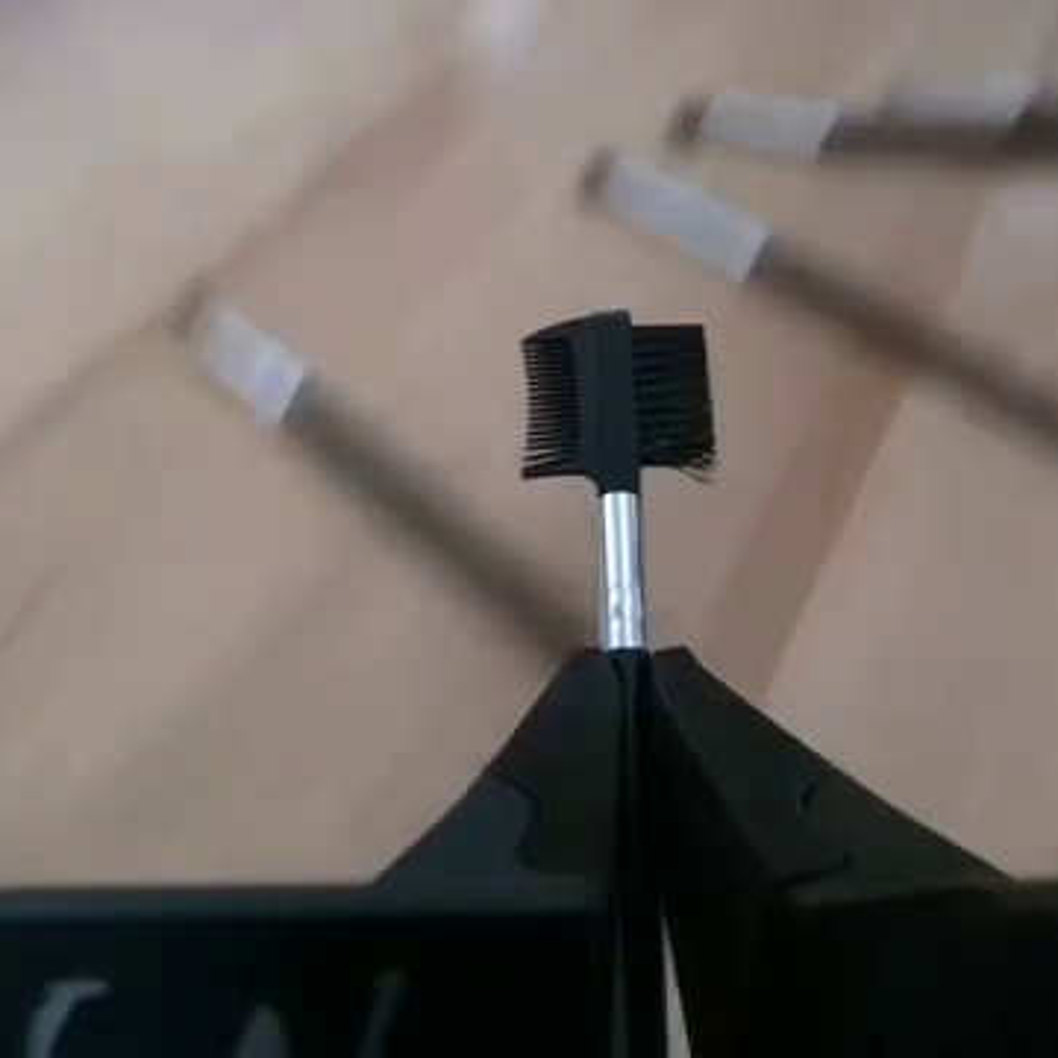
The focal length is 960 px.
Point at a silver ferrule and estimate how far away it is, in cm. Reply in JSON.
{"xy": [618, 504], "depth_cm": 10.8}
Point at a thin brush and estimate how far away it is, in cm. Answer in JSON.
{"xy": [659, 204], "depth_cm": 23.2}
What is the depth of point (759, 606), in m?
0.165
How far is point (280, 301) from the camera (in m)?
0.203
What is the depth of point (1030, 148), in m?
0.259
